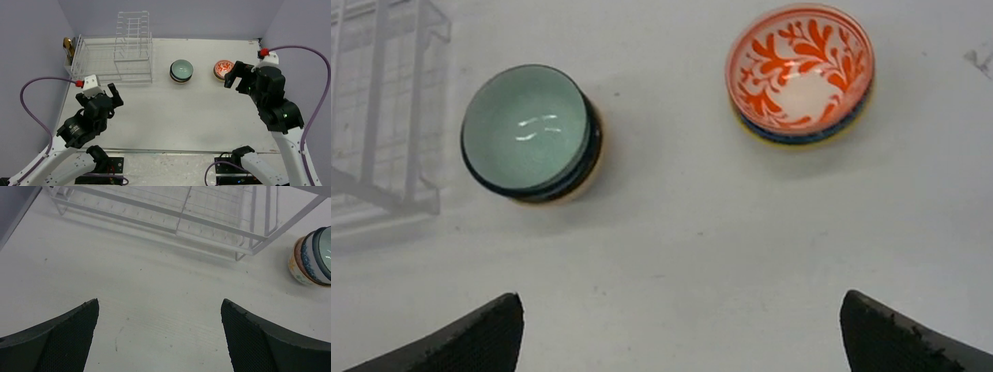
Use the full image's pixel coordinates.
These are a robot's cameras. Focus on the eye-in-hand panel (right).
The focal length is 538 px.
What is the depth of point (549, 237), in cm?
52.6
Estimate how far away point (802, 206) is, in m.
0.472
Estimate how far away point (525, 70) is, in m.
0.462
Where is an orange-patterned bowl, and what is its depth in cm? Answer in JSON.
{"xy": [798, 72], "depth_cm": 46.8}
